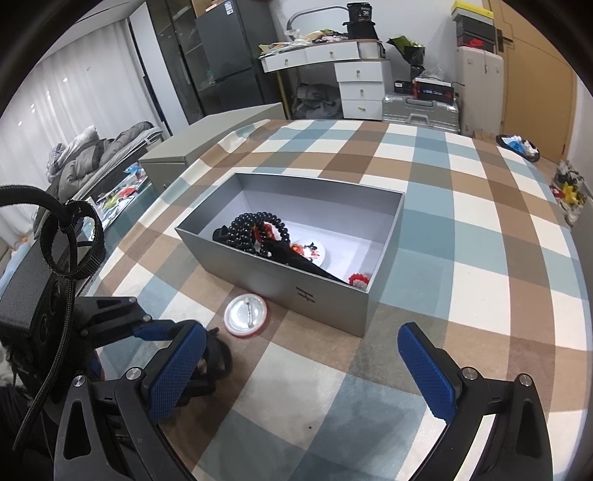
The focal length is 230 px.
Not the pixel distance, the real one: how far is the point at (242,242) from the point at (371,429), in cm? approximately 17.3 cm
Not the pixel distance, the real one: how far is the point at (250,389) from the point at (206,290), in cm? approximately 11.3 cm
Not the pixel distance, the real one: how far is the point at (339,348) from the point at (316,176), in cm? approximately 24.8 cm
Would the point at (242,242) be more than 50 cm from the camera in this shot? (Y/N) N
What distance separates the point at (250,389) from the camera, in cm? approximately 14.1 cm
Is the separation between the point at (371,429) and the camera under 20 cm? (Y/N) Y
